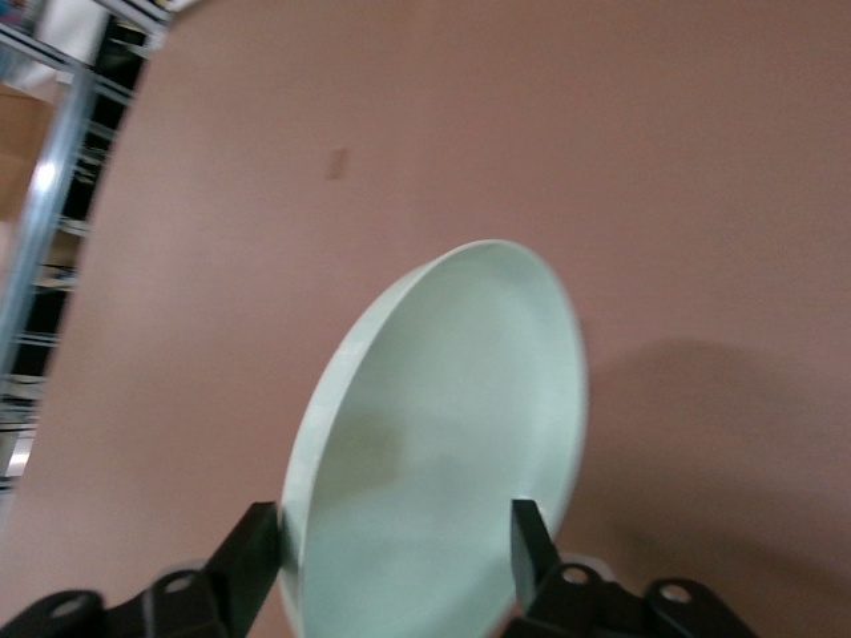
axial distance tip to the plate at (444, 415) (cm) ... 3.6
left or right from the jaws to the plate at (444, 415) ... right
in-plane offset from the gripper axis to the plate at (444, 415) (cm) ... 1.6 to the right, then 2.4 up
